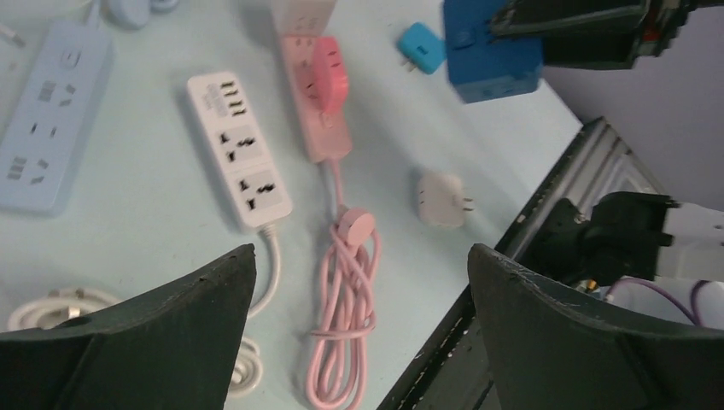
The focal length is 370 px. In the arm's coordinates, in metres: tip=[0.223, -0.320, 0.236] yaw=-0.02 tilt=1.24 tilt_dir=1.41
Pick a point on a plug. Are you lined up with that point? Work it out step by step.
Plug: pixel (421, 44)
Going straight down, the gripper lands at: (273, 301)
Error right in the picture ≈ 0.166 m
Error up in the picture ≈ 0.344 m
Picture right, in the arm's axes = (cos(yaw), sin(yaw)) = (cos(-0.02), sin(-0.02)) = (1.000, -0.020)
Picture up, in the arm's axes = (-sin(yaw), cos(yaw)) = (0.020, 1.000)
Move = error right · picture right + error up · picture up = 0.166 · (1.000, -0.020) + 0.344 · (0.020, 1.000) = (0.173, 0.341) m
New position = tip + move = (0.223, -0.320) + (0.173, 0.341) = (0.396, 0.021) m
Distance to move = √(0.173² + 0.341²) = 0.382 m
Lined up (within 0.02 m)? 0.382 ≥ 0.02, so no
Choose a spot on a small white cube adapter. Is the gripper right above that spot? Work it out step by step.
Small white cube adapter: pixel (443, 201)
Going straight down, the gripper lands at: (273, 301)
Error right in the picture ≈ 0.188 m
Error up in the picture ≈ 0.122 m
Picture right, in the arm's axes = (cos(yaw), sin(yaw)) = (cos(-0.02), sin(-0.02)) = (1.000, -0.020)
Picture up, in the arm's axes = (-sin(yaw), cos(yaw)) = (0.020, 1.000)
Move = error right · picture right + error up · picture up = 0.188 · (1.000, -0.020) + 0.122 · (0.020, 1.000) = (0.190, 0.118) m
New position = tip + move = (0.223, -0.320) + (0.190, 0.118) = (0.413, -0.202) m
Distance to move = √(0.190² + 0.118²) = 0.224 m
Lined up (within 0.02 m)? 0.224 ≥ 0.02, so no
